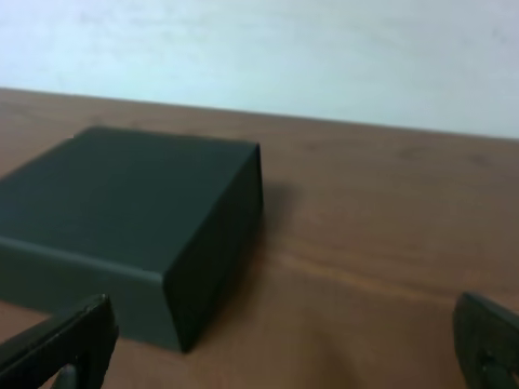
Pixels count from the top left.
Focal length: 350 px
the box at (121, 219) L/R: left
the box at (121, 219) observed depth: 9.8 inches
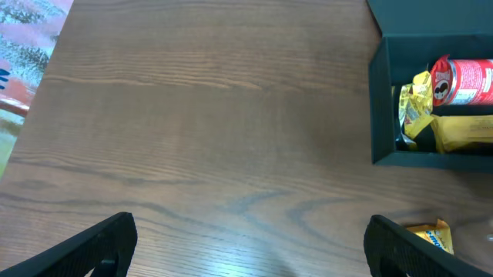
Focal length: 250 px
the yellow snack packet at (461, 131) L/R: right
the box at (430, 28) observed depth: 14.5 inches
